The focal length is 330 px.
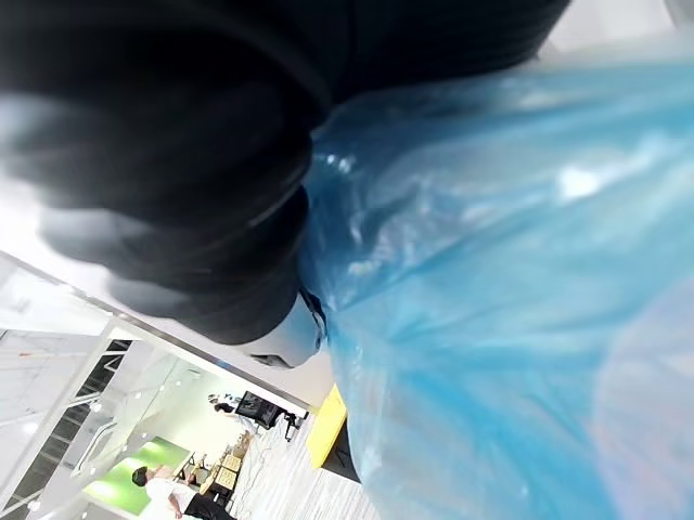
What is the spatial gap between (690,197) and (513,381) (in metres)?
0.08

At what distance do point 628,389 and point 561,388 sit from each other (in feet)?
0.06

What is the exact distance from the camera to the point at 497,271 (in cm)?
10.7

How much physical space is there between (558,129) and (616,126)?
2.1cm

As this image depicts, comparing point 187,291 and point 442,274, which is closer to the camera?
point 187,291

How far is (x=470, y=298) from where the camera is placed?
0.357 feet

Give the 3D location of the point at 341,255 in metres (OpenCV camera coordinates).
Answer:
(0.001, -0.005, 0.098)

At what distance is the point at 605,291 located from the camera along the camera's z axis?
110mm

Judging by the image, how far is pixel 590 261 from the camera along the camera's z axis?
4.28 inches

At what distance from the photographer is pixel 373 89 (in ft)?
0.20

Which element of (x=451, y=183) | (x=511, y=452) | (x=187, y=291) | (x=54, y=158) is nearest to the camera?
(x=54, y=158)

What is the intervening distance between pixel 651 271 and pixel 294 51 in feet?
0.43

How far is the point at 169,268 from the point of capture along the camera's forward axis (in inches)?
2.39

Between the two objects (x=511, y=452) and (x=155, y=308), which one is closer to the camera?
(x=155, y=308)

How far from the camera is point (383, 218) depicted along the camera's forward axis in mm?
92

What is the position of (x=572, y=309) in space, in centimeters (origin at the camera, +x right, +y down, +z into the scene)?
(8.0, 1.2, 11.1)

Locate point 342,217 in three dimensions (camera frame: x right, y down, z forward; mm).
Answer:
(1, -15, 90)

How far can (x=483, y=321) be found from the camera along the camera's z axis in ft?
0.37

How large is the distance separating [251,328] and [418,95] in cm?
6.9

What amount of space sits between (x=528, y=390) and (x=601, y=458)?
3.0 centimetres

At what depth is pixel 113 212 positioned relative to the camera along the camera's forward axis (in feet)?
0.16

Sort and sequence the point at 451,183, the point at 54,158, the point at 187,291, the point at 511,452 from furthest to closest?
the point at 511,452 > the point at 451,183 > the point at 187,291 > the point at 54,158

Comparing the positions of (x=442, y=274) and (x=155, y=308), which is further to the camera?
(x=442, y=274)
